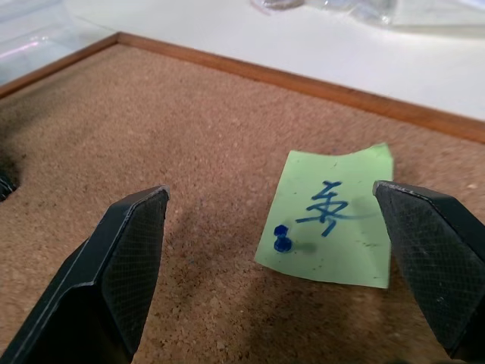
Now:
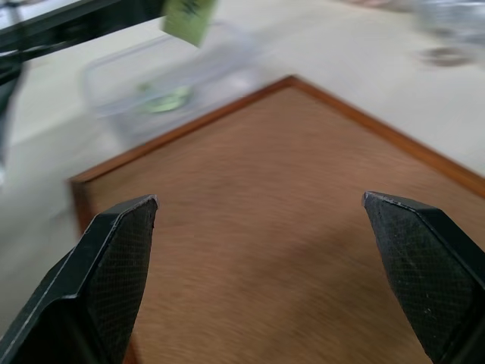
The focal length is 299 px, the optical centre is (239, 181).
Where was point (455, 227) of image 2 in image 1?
on the gripper
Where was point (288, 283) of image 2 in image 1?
hidden
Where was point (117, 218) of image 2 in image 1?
on the gripper
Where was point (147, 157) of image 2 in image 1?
out of view
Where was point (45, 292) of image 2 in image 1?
on the gripper
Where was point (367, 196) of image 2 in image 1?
on the gripper
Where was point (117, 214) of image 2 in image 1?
on the gripper
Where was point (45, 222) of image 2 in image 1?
out of view
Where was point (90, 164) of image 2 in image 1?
out of view
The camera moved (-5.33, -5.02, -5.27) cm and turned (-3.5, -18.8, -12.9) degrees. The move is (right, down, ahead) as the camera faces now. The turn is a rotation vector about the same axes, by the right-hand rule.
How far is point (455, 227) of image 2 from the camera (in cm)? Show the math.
In image 1: it moves with the camera, so can't triangulate
Estimated depth ≈ 6.8 cm
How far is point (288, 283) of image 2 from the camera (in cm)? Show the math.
In image 1: hidden, so can't triangulate
Estimated depth ≈ 19.4 cm
